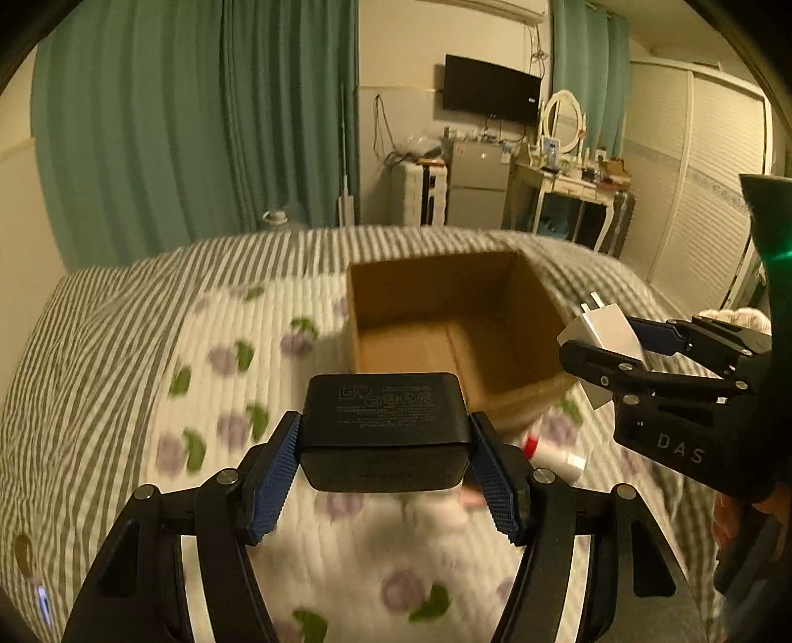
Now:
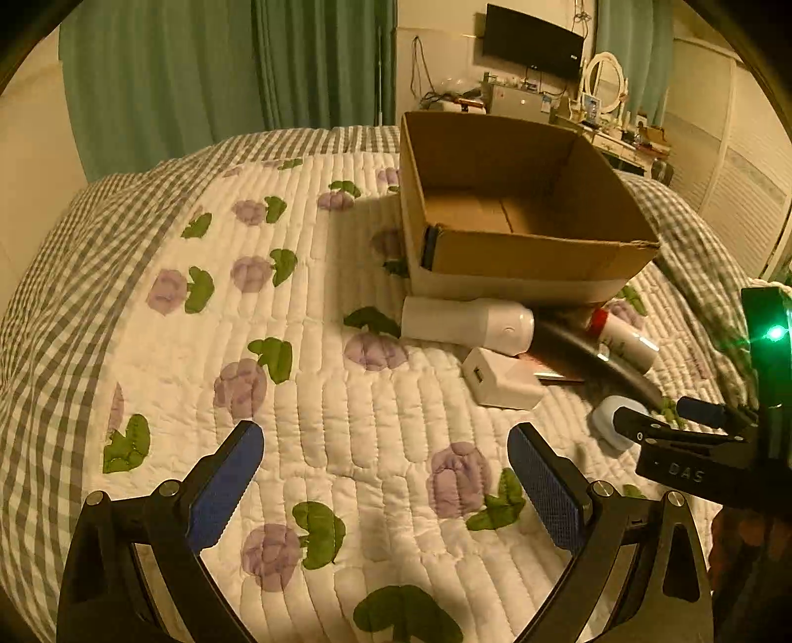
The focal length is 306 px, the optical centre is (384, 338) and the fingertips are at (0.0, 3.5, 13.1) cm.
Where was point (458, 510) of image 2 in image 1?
[403, 609]
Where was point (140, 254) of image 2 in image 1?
[137, 411]
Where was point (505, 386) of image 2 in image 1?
[436, 525]
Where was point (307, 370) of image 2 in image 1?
[289, 522]
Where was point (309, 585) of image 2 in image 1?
out of view
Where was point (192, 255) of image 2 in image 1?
[182, 414]
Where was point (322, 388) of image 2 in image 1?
[301, 537]
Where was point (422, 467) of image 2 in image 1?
[375, 585]
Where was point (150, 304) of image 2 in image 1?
[159, 470]
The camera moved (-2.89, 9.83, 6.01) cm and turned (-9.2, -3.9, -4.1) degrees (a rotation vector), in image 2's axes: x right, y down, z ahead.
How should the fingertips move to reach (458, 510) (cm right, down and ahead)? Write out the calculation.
Match in image 1: (403, 609)
Lens distortion: too large to triangulate
Depth ≈ 15.3 cm
Right of the camera ≈ 4.3 cm
Down from the camera ≈ 10.0 cm
Offset = (right, down, depth) - fingertips = (4.3, 10.0, 15.3) - (0.0, 3.5, 13.1) = (4.3, 6.5, 2.2) cm
Between the fingers? no
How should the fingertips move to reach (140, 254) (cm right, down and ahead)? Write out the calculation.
Match in image 1: (137, 411)
Lens distortion: too large to triangulate
Depth ≈ 20.9 cm
Right of the camera ≈ -22.7 cm
Down from the camera ≈ -7.8 cm
Offset = (right, down, depth) - fingertips = (-22.7, -7.8, 20.9) - (0.0, 3.5, 13.1) = (-22.7, -11.3, 7.8) cm
Between the fingers? no
